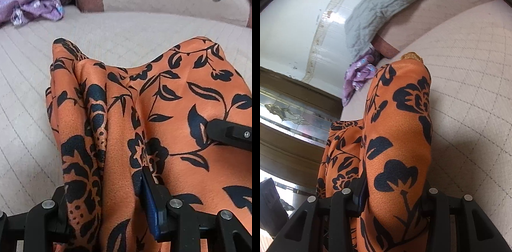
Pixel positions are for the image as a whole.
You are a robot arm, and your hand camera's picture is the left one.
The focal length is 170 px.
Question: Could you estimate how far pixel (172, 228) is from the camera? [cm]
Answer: 6.8 centimetres.

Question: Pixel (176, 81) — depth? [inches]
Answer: Around 6.9 inches.

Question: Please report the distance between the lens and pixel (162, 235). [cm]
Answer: It's about 6.6 centimetres away.

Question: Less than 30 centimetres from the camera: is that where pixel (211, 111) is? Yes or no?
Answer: Yes

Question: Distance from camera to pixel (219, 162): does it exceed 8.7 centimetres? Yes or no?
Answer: Yes

